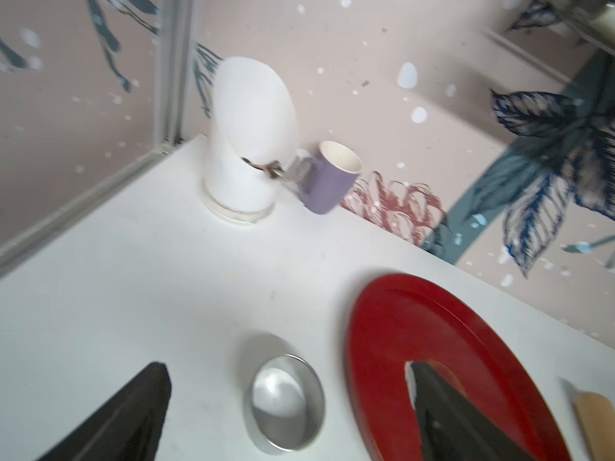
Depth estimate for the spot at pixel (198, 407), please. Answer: about 8.8 inches
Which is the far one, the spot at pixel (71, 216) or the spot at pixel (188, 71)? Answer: the spot at pixel (188, 71)
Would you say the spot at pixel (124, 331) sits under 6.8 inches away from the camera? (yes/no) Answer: no
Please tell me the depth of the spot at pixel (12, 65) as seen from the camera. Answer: about 8.5 inches
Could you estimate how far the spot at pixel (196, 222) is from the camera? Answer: about 13.8 inches
